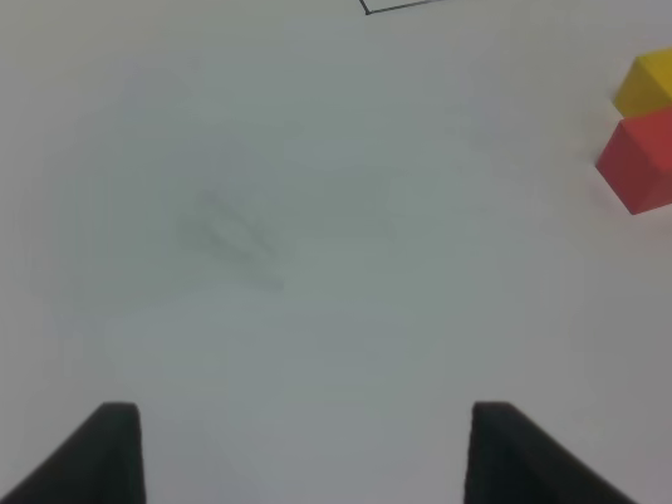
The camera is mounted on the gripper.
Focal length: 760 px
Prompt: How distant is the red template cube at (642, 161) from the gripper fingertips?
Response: 14.1 inches.

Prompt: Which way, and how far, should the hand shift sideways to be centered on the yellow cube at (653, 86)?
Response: Right 8.3 inches.

